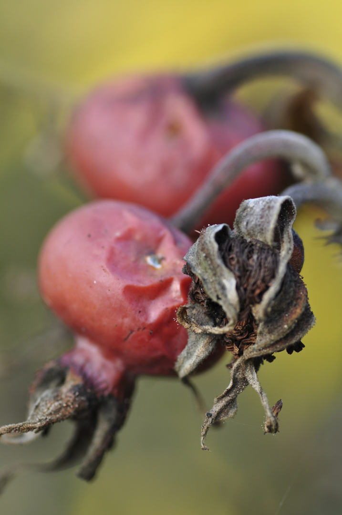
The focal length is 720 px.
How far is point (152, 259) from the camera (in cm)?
5.4
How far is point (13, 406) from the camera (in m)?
0.09
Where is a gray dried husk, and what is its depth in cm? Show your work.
Location: (245, 300)
Edges: (206, 448), (259, 199)
Size in the image = √((259 − 206)² + (448 − 199)²) = 255 px
True size ≈ 1.7 cm
Distance from the camera = focal length × true size / size in the image = 720 × 1.7 / 255 = 4.8 cm
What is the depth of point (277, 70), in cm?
7.2
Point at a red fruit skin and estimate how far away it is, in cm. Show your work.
Location: (161, 146)
Edges: (70, 126), (282, 175)
Size in the image = √((282 − 70)² + (175 − 126)²) = 218 px
True size ≈ 2.1 cm
Distance from the camera = focal length × true size / size in the image = 720 × 2.1 / 218 = 6.9 cm
